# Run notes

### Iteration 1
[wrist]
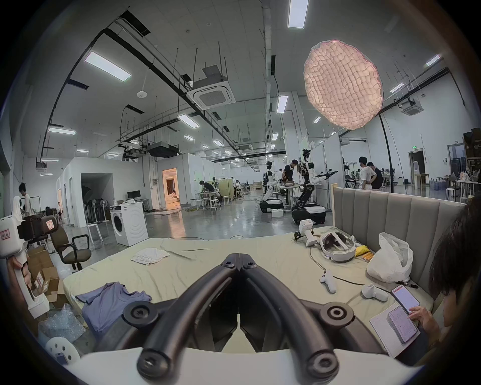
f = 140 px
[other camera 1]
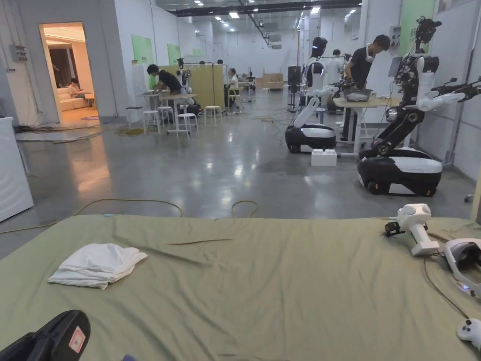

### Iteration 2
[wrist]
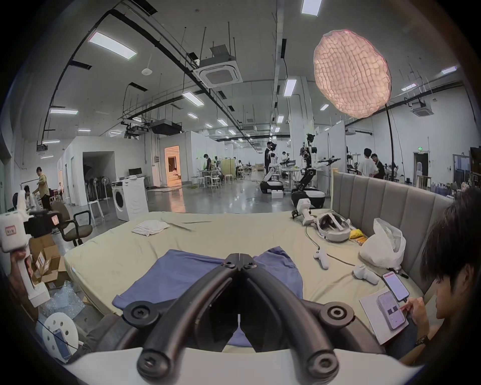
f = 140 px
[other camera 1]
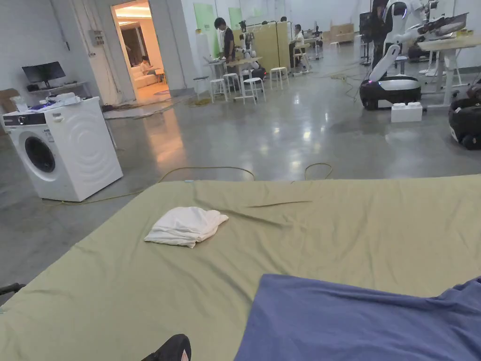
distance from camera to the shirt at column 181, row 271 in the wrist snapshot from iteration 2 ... 0.5 m
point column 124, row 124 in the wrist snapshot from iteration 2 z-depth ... 5.1 m
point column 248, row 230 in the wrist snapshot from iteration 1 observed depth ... 2.9 m
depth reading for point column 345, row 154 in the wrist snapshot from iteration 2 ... 2.2 m
